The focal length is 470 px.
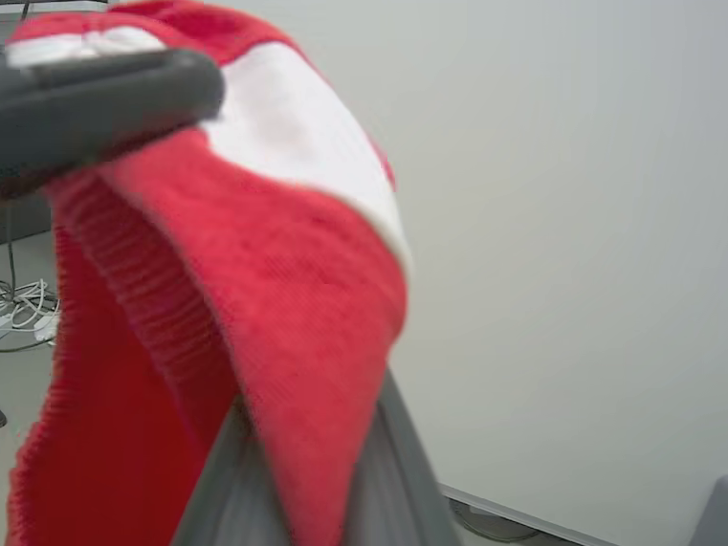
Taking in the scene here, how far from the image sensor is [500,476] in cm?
70.6

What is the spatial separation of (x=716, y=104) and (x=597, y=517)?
0.541 meters

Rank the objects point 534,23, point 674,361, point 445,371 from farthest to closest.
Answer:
point 445,371 → point 674,361 → point 534,23

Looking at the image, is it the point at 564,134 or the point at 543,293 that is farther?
the point at 543,293

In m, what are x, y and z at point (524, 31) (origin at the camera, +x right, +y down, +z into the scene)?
(0.177, -0.268, 0.524)

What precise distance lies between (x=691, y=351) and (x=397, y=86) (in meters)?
0.468

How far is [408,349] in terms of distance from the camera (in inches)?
27.25

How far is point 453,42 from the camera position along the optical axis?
552 millimetres

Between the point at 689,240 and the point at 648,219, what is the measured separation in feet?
0.155

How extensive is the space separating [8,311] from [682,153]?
1.497 m

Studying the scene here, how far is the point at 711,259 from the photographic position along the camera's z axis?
535mm

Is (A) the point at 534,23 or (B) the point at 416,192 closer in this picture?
(A) the point at 534,23

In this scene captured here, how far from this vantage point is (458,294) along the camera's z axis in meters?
0.644

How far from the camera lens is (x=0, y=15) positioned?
871mm

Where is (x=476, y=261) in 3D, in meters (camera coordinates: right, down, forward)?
(0.143, -0.015, 0.622)

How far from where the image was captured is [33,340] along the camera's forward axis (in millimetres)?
1092

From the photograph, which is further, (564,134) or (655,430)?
(655,430)

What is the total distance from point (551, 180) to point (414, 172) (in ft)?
0.533

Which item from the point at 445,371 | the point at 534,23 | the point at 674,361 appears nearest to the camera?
the point at 534,23

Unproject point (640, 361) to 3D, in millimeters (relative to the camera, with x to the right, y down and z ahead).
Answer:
(331, 107, 593)

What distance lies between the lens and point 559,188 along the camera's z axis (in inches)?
22.20

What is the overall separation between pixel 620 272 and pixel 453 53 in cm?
32.2

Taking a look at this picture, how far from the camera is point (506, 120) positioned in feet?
1.833
